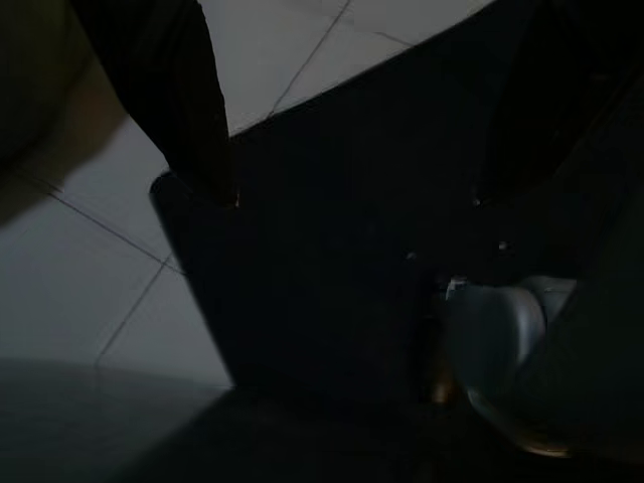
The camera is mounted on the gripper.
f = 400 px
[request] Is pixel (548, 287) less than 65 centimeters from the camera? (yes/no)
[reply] Yes.
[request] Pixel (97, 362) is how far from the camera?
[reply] Looks like 63.2 centimeters.
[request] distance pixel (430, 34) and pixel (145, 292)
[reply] Close to 69.6 centimeters.
